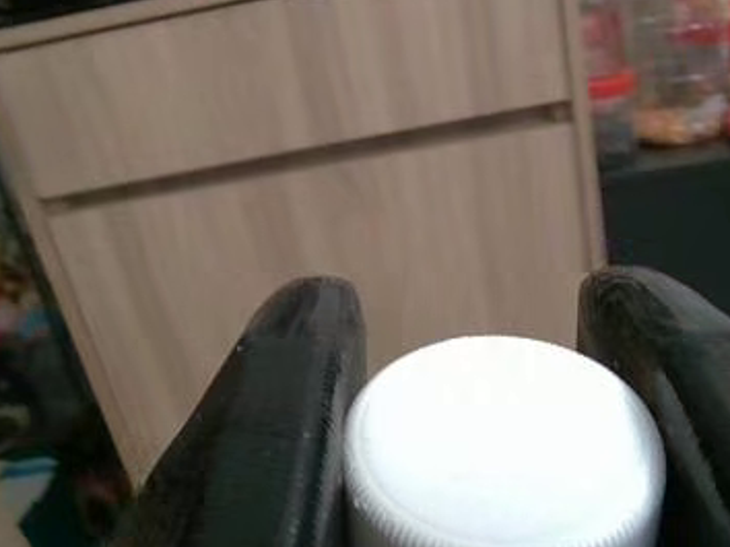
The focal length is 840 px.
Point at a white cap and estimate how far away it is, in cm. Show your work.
Position in the image: (506, 461)
Endpoints: (349, 507), (658, 507)
Apparent span = 658 - 349 = 309 px
Real span ~ 2.5 cm
Distance from the camera = focal length * real span / apparent span = 840 * 2.5 / 309 = 6.8 cm
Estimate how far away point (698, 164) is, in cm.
100.2
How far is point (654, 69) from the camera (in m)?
1.06
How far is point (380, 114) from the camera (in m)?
0.82
